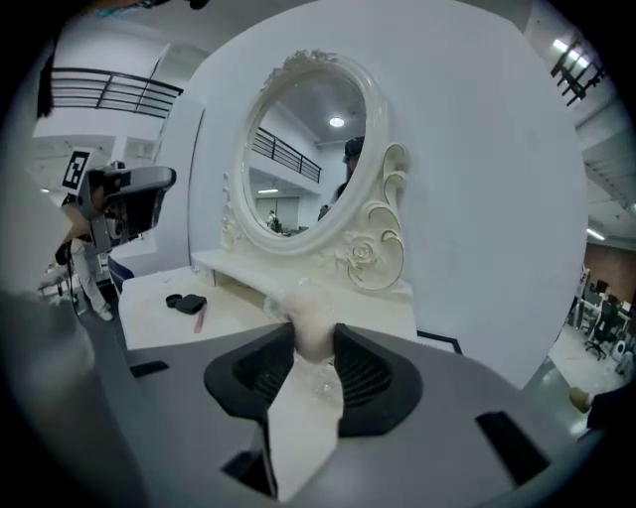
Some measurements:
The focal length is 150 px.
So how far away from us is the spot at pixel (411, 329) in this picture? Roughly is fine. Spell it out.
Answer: Twenty-one centimetres.
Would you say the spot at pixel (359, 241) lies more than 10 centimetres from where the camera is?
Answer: Yes.
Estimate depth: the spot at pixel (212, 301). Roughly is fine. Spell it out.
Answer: Thirty-seven centimetres.
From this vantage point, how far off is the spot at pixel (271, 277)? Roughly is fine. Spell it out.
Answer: Thirty-seven centimetres.
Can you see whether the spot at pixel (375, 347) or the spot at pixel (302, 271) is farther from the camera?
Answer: The spot at pixel (302, 271).
